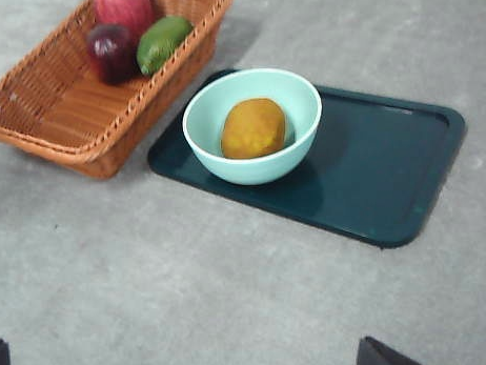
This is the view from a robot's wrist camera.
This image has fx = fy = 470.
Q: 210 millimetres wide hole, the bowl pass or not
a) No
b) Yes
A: b) Yes
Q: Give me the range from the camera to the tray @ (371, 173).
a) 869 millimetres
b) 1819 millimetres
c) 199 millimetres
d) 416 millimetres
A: d) 416 millimetres
